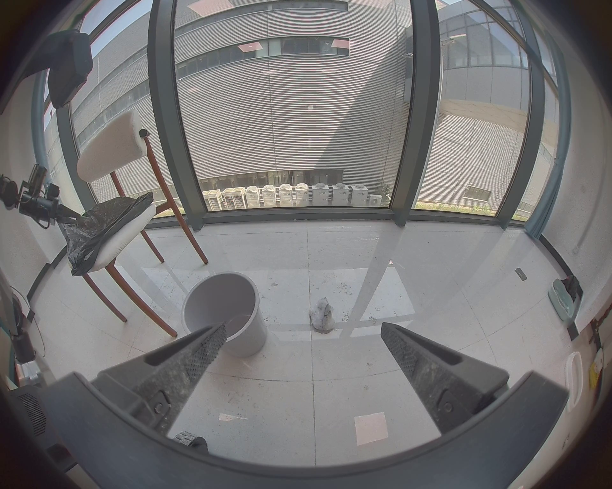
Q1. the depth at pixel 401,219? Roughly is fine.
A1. Along the camera's viewing axis, pixel 401,219 is 1.03 metres out.

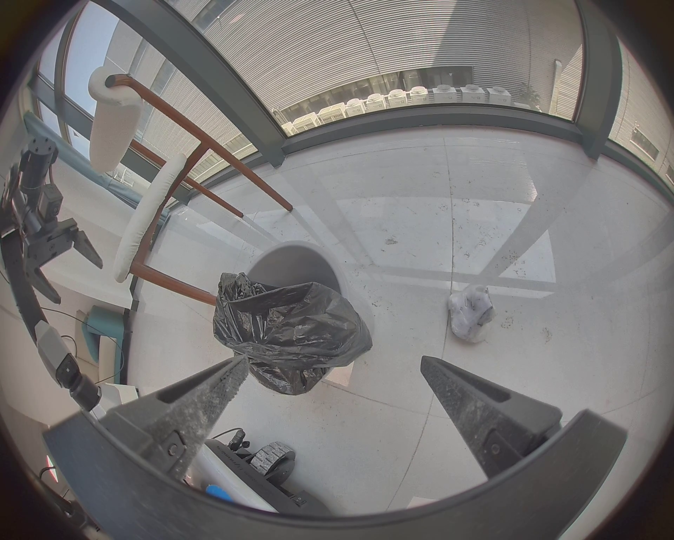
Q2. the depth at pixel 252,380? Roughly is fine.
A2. Along the camera's viewing axis, pixel 252,380 is 0.51 metres out.

